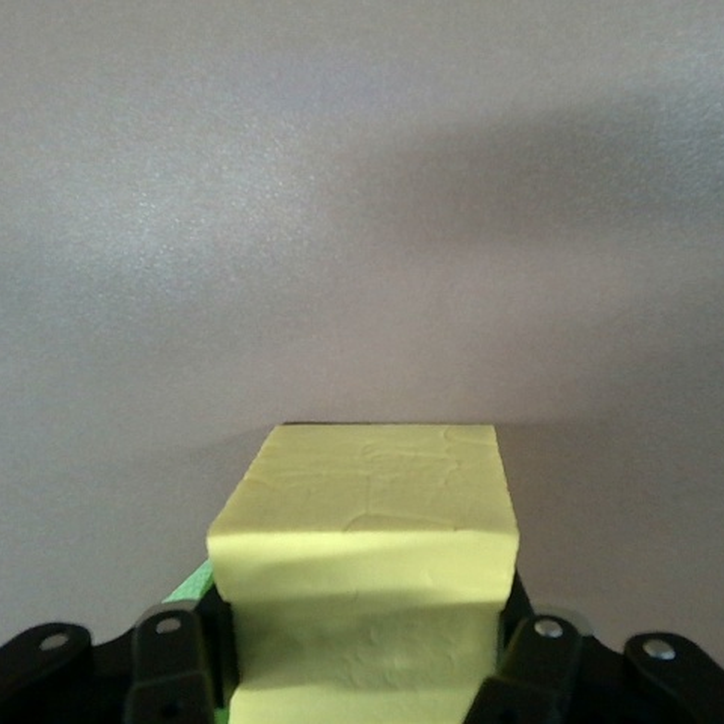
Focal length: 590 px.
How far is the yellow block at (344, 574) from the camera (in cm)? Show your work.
Real size ~ 6.0 cm
Opposite edges: (214, 574), (512, 574)
Size in pixels = 512 - 214 = 298 px
Depth = focal length * real size / size in pixels = 590 * 6.0 / 298 = 11.9 cm
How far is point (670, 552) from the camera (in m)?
0.181
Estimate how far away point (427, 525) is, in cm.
11.5
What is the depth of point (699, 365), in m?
0.164
